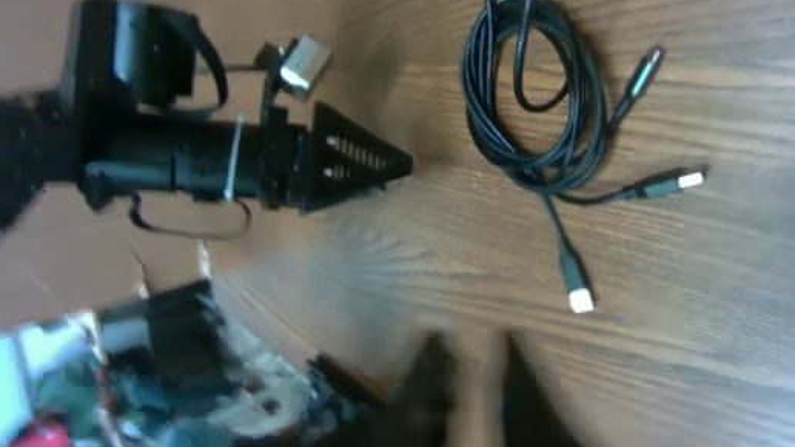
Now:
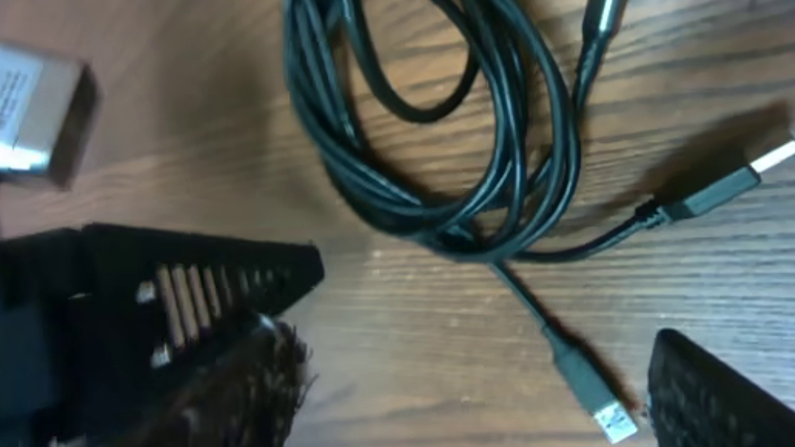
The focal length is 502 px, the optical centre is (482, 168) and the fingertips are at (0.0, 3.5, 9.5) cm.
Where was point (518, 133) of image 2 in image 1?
[576, 132]
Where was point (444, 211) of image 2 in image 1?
[525, 160]
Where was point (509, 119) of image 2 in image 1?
[574, 123]
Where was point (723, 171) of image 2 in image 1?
[666, 179]
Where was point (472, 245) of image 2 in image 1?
[535, 181]
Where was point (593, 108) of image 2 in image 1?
[620, 130]
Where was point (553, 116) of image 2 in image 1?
[595, 129]
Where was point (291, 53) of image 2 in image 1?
[472, 48]
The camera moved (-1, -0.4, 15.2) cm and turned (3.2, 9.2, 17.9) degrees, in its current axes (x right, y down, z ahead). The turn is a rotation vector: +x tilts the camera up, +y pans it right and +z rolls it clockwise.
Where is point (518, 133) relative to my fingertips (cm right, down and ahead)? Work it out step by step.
Same point in image 1: (576, 132)
Lens distortion: small
Without the rotation = (576, 132) rotated by (-3.2, -9.2, -17.9) degrees = (484, 146)
Parallax in x = 484 - 518 = -34 px
Pixels from centre = 484 - 482 = 2 px
Depth = (focal length · move right - pixels from centre · move ahead) / parallax = (502 · (-1) - 2 · 15.2) / (-34) = (-502 - 30.4) / (-34) = -532.4 / (-34) = 15.7 cm
Right of the camera = (x - centre x) · depth / focal length = (518 - 482) · 15.7 / 502 = 1.1 cm
Down from the camera = (y - centre y) · depth / focal length = (133 - 168) · 15.7 / 502 = -1.1 cm
From the fingertips = (right, down, depth) - fingertips = (1.1, -1.1, 15.7) - (0.0, 3.5, 9.5) = (1.1, -4.6, 6.2) cm
Between the fingers? no
